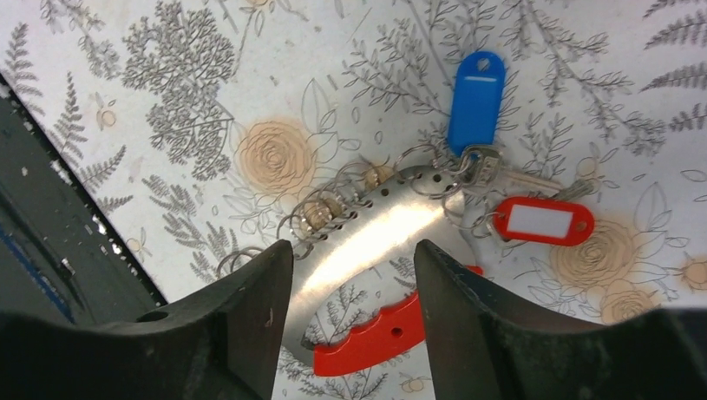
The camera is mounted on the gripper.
Input: Along the viewing direction, how far away is point (372, 322) (inches)?
Output: It's 8.5 in away.
Input: More than 4 in between the camera and point (425, 72)?
Output: yes
Input: Please determine whether point (510, 133) is closer to the camera than point (453, 291).
Output: no
